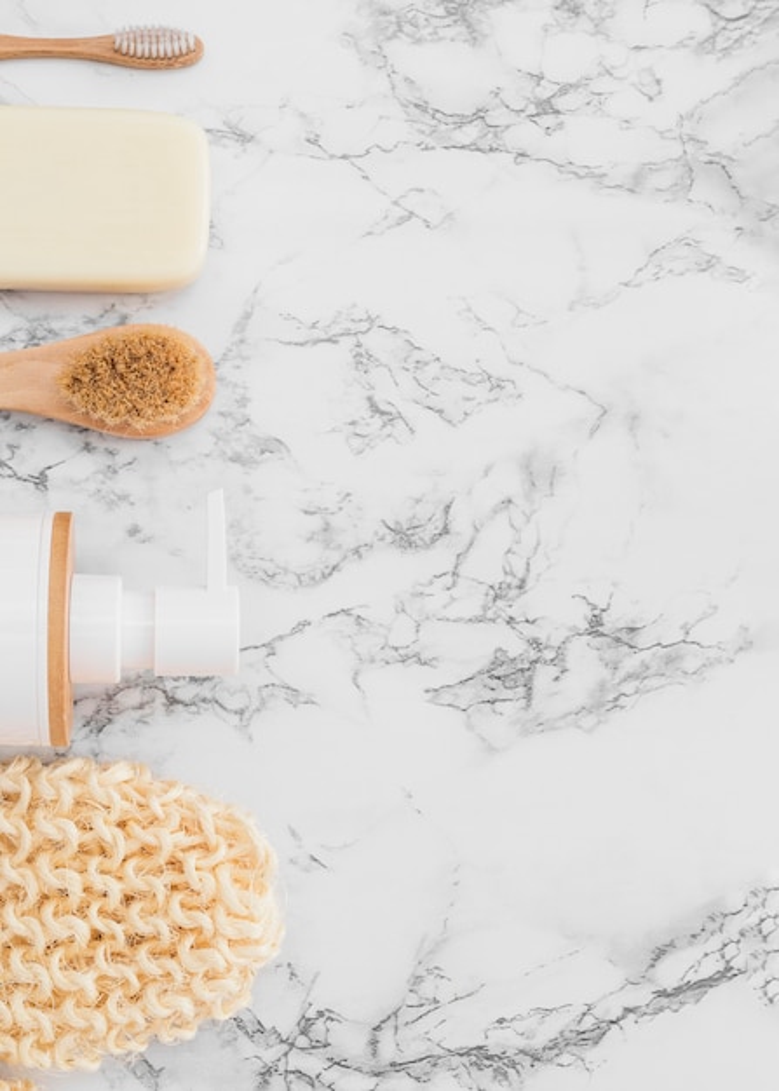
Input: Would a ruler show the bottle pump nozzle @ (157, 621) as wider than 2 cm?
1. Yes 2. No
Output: 1.
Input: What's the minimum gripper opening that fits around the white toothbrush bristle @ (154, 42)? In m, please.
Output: 0.010 m
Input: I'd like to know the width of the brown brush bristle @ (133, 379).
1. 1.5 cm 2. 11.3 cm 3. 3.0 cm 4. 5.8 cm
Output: 3.
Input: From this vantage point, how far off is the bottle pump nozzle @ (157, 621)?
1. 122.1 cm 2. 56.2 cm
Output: 2.
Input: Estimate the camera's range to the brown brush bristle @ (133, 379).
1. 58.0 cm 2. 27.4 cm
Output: 1.
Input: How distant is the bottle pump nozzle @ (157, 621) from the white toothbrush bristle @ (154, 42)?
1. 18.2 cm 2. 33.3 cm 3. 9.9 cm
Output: 1.
